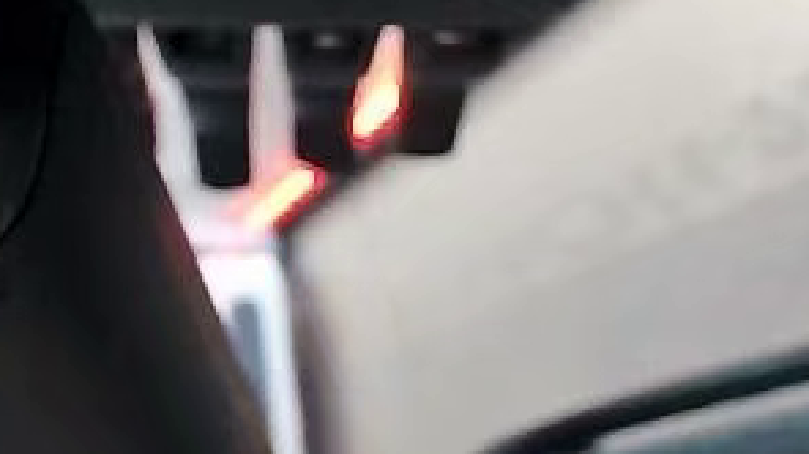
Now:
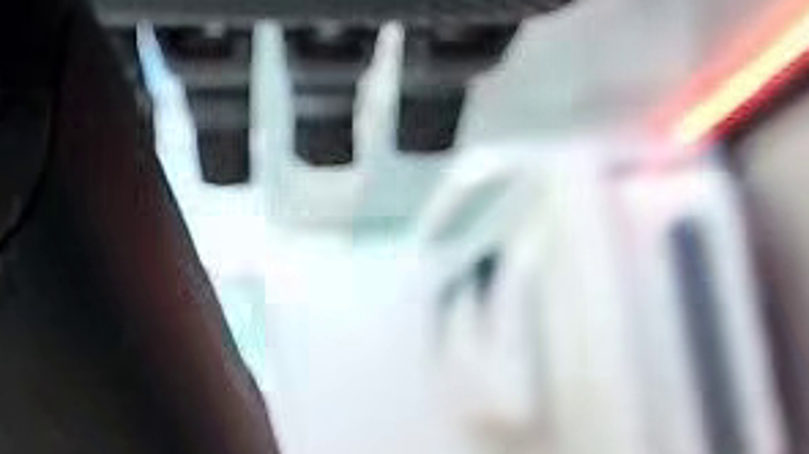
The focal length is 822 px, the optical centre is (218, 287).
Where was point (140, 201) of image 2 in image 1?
on the gripper
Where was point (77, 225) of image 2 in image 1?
on the gripper
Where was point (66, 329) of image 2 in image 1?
on the gripper
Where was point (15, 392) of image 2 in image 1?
on the gripper
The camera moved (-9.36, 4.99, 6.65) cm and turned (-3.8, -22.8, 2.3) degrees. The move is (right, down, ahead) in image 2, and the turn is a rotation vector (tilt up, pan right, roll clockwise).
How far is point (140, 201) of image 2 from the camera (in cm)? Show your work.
Match in image 1: it moves with the camera, so can't triangulate
Depth ≈ 6.9 cm
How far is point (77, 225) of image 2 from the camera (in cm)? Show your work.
Match in image 1: it moves with the camera, so can't triangulate
Depth ≈ 6.4 cm
